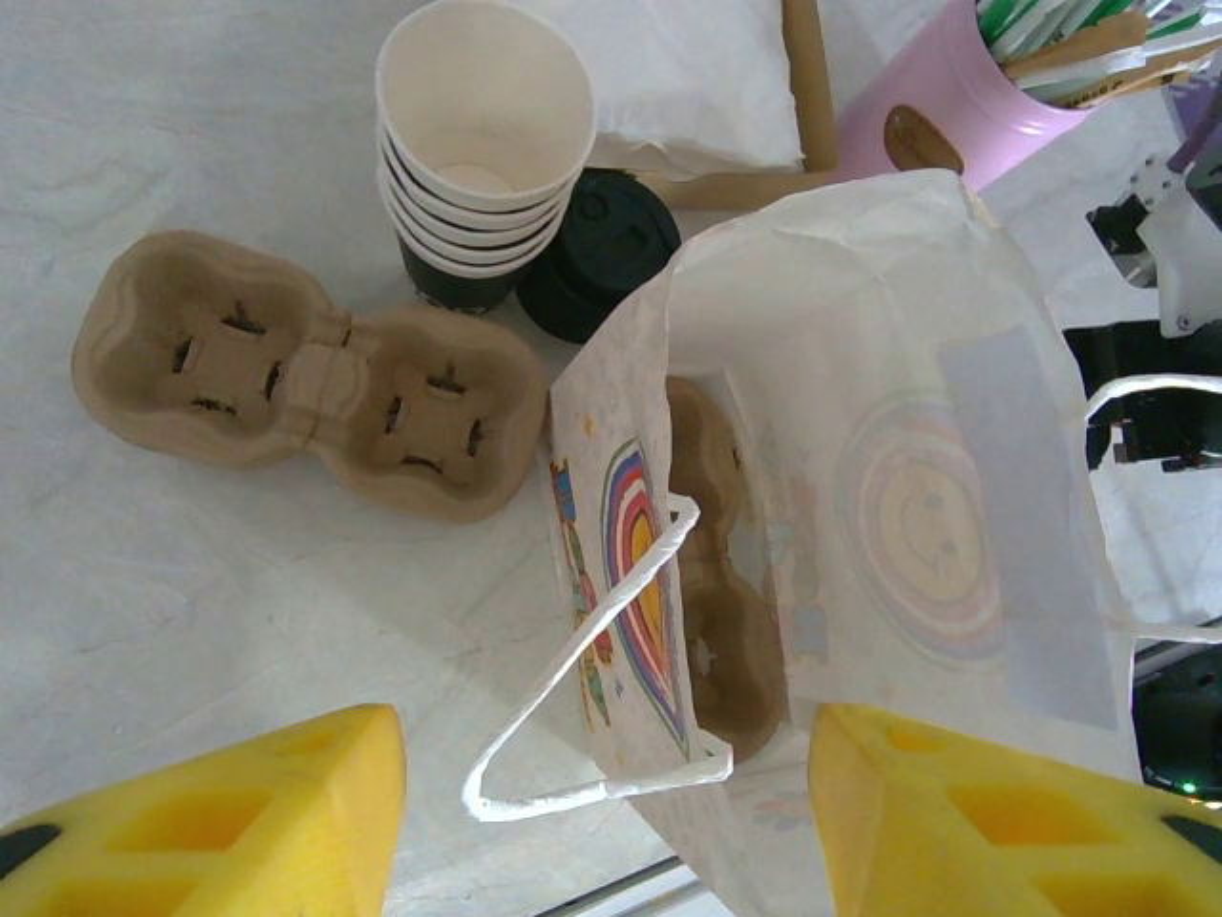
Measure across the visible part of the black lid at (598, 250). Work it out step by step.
Real span ≈ 10.2 cm
Edges: (540, 325), (647, 188)
Span in the image = √((647 − 540)² + (325 − 188)²) = 174 px
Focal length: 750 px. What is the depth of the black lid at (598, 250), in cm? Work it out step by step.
Distance from the camera = focal length × real span ÷ span in the image = 750 × 10.2 ÷ 174 = 44.0 cm
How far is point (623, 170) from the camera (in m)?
0.436
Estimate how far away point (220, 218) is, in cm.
43.3
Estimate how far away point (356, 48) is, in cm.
46.9
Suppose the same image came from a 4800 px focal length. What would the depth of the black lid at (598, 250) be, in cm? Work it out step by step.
Distance from the camera = focal length × real span ÷ span in the image = 4800 × 10.2 ÷ 174 = 281.4 cm
